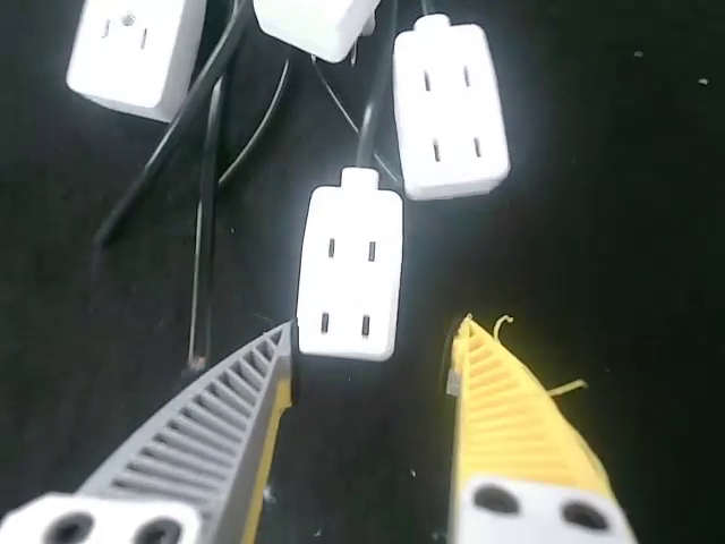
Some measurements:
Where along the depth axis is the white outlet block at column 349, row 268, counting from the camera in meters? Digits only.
0.15
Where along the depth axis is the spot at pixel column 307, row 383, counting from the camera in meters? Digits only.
0.17
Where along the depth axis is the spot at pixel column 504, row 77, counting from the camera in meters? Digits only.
0.17
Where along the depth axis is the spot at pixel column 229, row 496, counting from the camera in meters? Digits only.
0.08
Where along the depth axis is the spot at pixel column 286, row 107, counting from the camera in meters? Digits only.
0.17
